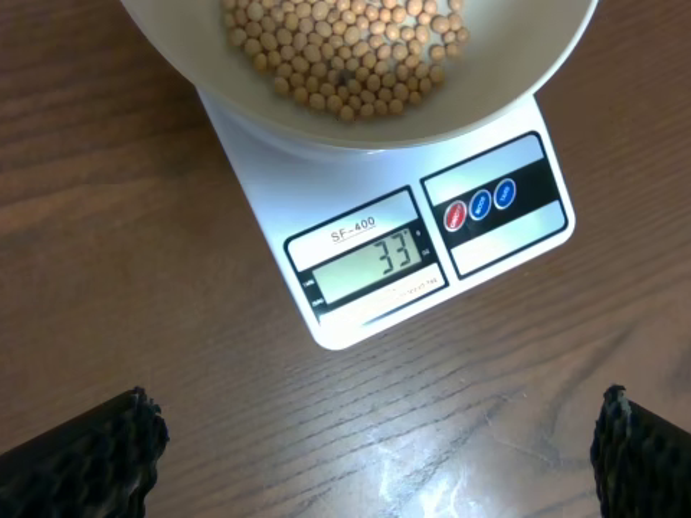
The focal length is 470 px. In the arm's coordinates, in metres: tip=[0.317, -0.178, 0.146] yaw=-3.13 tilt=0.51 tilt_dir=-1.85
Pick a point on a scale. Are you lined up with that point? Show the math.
Scale: pixel (396, 225)
Where the gripper would land: (335, 334)
Gap right in the picture ≈ 0.030 m
Gap up in the picture ≈ 0.055 m
Picture right, in the arm's axes = (cos(yaw), sin(yaw)) = (cos(-3.13), sin(-3.13)) = (-1.000, -0.012)
Picture up, in the arm's axes = (-sin(yaw), cos(yaw)) = (0.012, -1.000)
Move = gap right × picture right + gap up × picture up = 0.030 × (-1.000, -0.012) + 0.055 × (0.012, -1.000) = (-0.029, -0.055) m
New position = tip + move = (0.317, -0.178) + (-0.029, -0.055) = (0.288, -0.233) m
Length of the move = √((-0.029)² + (-0.055)²) = 0.062 m
Lined up (within 0.02 m)? 0.062 ≥ 0.02, so no
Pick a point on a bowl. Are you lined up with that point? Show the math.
Bowl: pixel (527, 30)
Where the gripper would land: (335, 334)
Gap right in the picture ≈ 0.068 m
Gap up in the picture ≈ 0.125 m
Picture right, in the arm's axes = (cos(yaw), sin(yaw)) = (cos(-3.13), sin(-3.13)) = (-1.000, -0.012)
Picture up, in the arm's axes = (-sin(yaw), cos(yaw)) = (0.012, -1.000)
Move = gap right × picture right + gap up × picture up = 0.068 × (-1.000, -0.012) + 0.125 × (0.012, -1.000) = (-0.067, -0.126) m
New position = tip + move = (0.317, -0.178) + (-0.067, -0.126) = (0.250, -0.304) m
Length of the move = √((-0.067)² + (-0.126)²) = 0.143 m
Lined up (within 0.02 m)? 0.143 ≥ 0.02, so no
